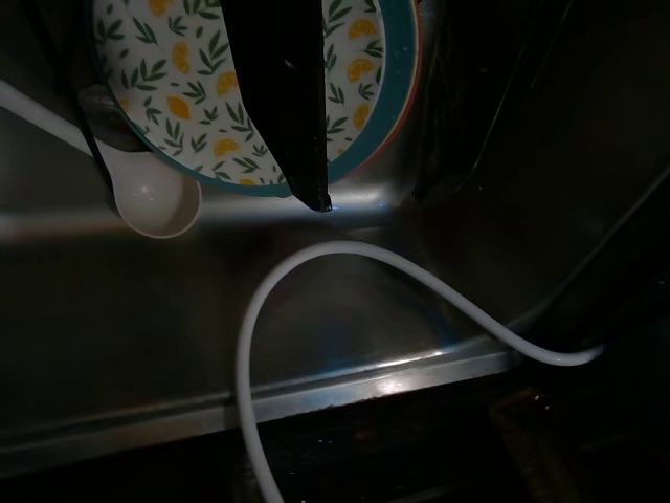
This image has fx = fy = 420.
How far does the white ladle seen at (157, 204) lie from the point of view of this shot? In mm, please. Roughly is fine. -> 365
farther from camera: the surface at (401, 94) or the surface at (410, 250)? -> surface at (410, 250)
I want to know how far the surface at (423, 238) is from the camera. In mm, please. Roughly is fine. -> 416
